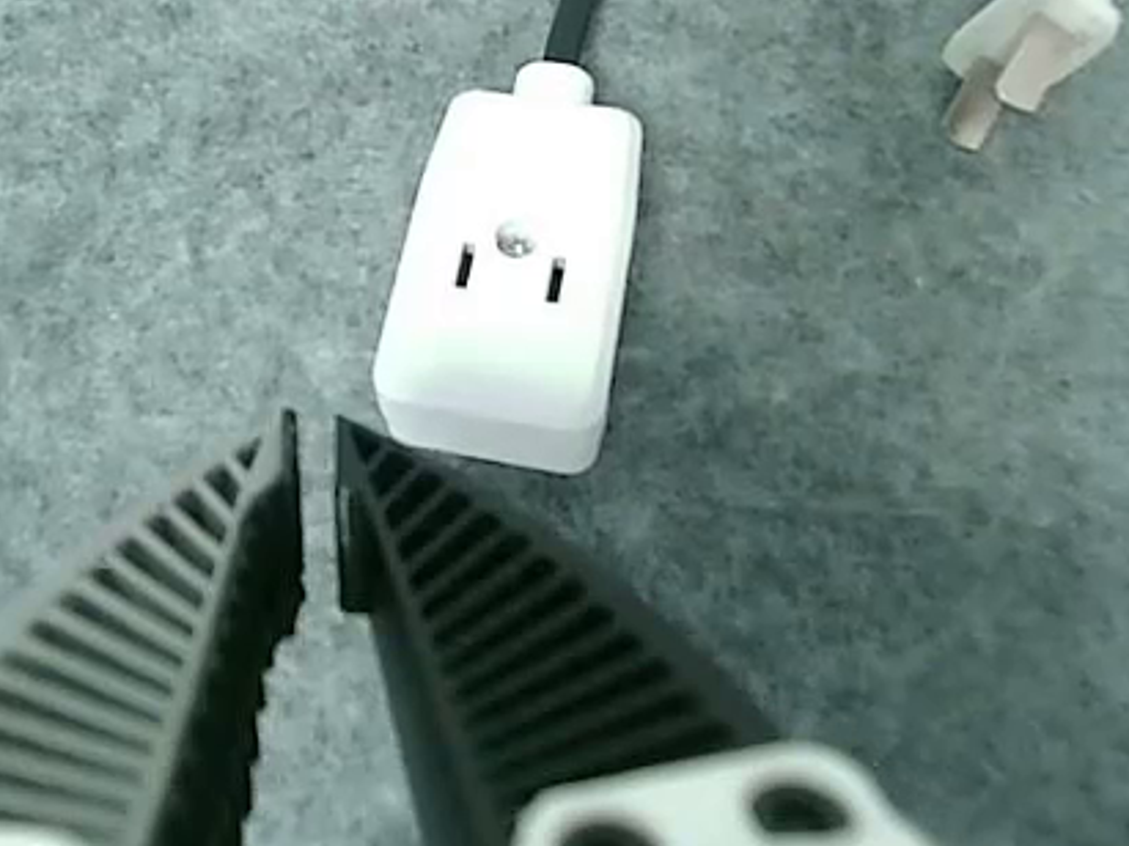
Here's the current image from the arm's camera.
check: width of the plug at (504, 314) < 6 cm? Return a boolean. true
